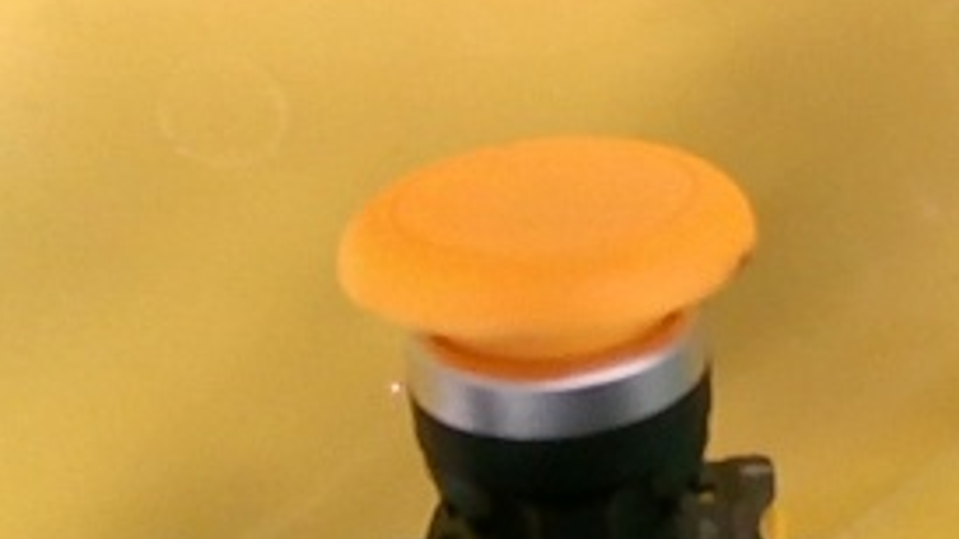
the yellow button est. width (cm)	4.0
